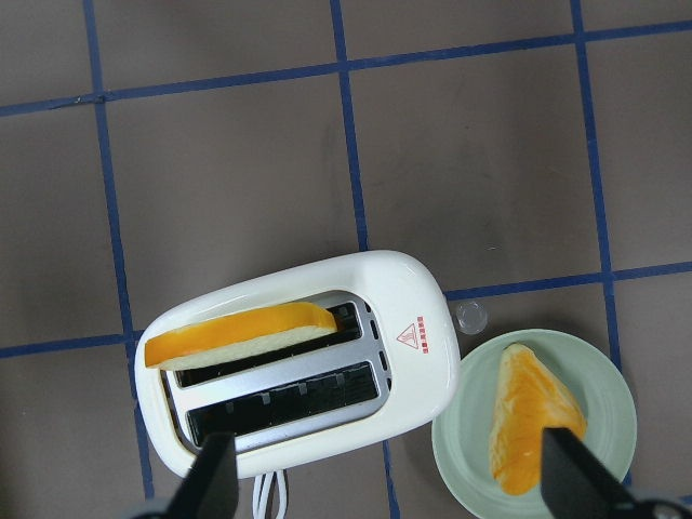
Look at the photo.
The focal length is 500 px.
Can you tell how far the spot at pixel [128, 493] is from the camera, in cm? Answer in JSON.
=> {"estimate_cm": 51.0}
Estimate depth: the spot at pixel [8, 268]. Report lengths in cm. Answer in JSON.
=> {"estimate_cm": 50.1}
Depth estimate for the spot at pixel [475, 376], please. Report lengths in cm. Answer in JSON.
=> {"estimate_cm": 50.0}
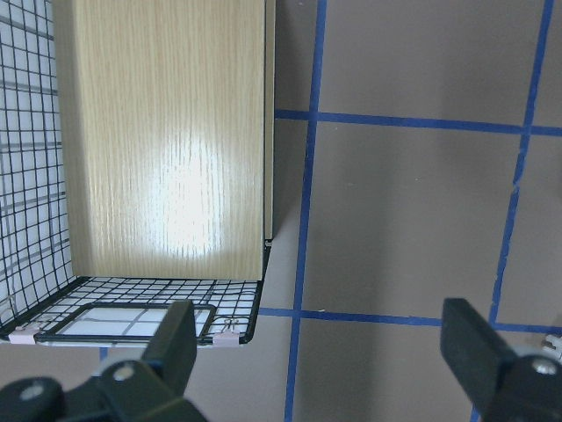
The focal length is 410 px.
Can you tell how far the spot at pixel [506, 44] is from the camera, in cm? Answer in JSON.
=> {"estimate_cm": 45.3}
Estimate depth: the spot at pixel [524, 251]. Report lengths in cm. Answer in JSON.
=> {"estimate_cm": 47.9}
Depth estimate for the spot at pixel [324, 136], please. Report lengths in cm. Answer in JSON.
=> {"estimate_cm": 46.6}
